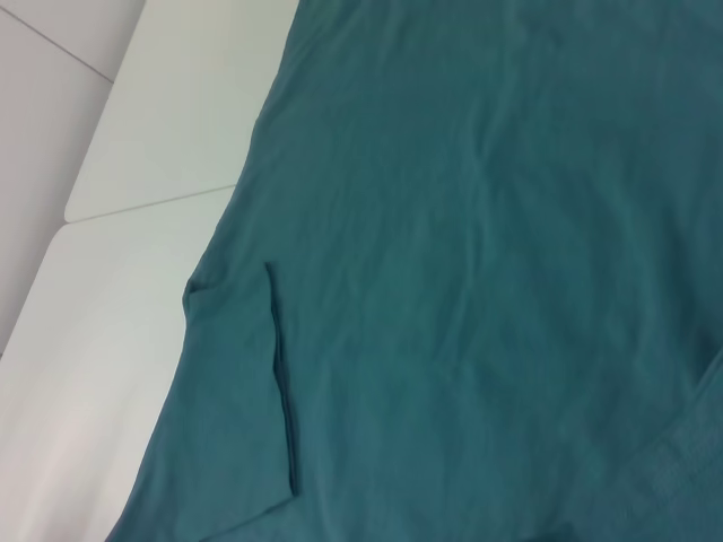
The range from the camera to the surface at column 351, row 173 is twenty inches.
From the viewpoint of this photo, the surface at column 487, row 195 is sixteen inches away.
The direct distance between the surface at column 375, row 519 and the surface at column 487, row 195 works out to eight inches.
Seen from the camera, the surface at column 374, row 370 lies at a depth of sixteen inches.
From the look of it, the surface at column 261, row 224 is twenty-two inches from the camera.
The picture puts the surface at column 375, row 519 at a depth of fifteen inches.
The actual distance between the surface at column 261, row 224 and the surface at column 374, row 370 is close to eight inches.
